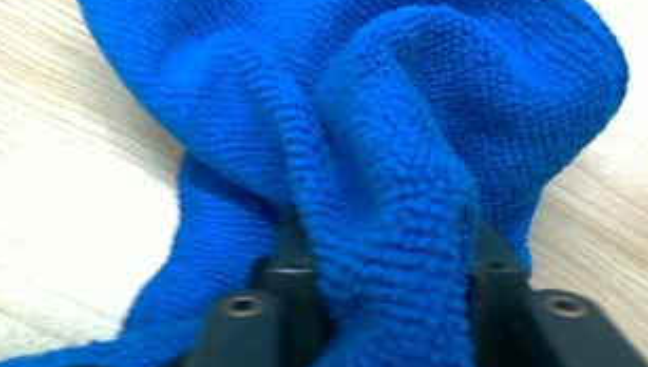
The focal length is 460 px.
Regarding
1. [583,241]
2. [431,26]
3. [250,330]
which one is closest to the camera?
[250,330]

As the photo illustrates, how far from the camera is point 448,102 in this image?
91 mm

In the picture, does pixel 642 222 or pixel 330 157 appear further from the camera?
pixel 642 222

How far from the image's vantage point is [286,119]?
0.287 ft

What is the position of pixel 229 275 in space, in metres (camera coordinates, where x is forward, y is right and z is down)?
(0.093, -0.019, 0.019)

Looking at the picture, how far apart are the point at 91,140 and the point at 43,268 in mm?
38

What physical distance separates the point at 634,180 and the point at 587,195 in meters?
0.018

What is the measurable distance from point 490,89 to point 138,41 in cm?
7.2

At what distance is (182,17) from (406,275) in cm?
7.3

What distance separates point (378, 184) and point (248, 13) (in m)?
0.054

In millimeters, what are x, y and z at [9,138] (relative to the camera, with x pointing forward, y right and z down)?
(127, -85, -12)

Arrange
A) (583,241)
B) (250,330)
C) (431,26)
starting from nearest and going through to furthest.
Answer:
(250,330) → (431,26) → (583,241)

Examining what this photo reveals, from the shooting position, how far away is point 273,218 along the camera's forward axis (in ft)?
0.332

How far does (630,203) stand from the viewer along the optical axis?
13.4cm

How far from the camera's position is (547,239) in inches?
4.90

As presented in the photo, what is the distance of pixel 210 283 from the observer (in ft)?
0.300

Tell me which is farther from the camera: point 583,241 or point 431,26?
point 583,241

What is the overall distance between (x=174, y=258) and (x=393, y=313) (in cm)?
5.1

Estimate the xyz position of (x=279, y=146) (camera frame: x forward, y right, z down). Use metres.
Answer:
(0.091, -0.009, -0.007)

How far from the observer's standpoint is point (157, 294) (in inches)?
3.50

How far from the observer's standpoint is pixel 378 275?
0.226 ft

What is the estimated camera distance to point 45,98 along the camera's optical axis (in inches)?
5.32

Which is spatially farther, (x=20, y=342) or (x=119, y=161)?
(x=119, y=161)
